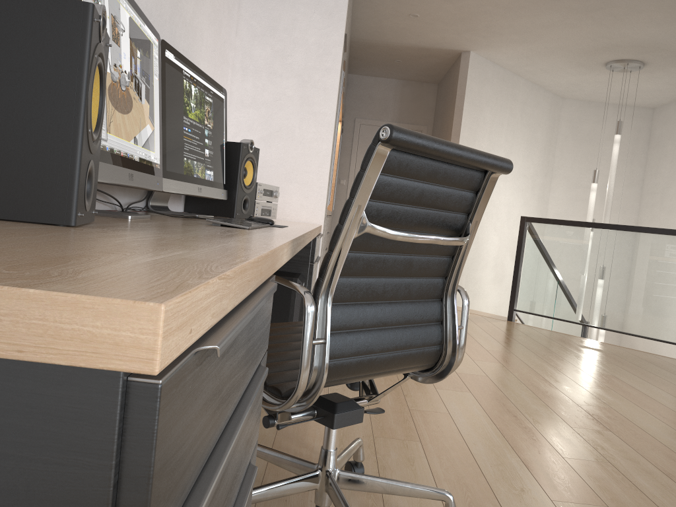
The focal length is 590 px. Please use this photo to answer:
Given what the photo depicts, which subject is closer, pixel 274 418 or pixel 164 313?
pixel 164 313

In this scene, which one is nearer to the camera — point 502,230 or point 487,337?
point 487,337

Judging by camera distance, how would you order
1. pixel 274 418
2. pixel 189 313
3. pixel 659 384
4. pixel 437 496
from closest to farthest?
pixel 189 313, pixel 274 418, pixel 437 496, pixel 659 384

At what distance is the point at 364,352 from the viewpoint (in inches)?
51.1

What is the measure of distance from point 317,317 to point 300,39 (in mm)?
2485

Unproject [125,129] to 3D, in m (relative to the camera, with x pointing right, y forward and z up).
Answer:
(-0.50, 1.38, 0.29)

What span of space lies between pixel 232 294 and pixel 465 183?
3.05ft

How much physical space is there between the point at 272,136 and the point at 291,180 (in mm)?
270

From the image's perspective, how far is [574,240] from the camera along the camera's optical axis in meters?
5.18

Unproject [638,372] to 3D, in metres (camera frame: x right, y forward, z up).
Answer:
(2.00, 3.89, -0.79)

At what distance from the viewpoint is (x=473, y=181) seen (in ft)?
4.57

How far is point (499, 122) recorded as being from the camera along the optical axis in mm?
6770

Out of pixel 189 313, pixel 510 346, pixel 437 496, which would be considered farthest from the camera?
pixel 510 346

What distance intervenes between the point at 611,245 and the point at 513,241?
239 cm

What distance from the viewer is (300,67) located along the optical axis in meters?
3.28

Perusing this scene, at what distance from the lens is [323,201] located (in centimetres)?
333

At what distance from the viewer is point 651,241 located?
4735mm

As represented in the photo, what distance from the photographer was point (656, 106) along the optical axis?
7680 millimetres

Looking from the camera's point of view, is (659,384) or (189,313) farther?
(659,384)

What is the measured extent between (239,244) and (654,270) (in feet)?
15.3

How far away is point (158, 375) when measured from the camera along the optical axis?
35 centimetres

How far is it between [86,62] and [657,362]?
179 inches

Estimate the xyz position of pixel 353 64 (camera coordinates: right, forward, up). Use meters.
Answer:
(0.19, 7.27, 2.35)
